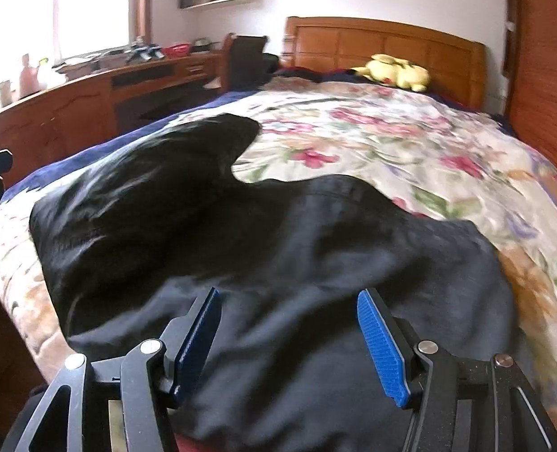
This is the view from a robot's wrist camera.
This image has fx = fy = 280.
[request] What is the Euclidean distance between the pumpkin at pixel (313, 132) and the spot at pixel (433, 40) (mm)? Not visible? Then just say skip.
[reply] skip
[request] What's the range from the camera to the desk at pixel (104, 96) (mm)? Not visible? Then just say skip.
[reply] It's about 1027 mm away.
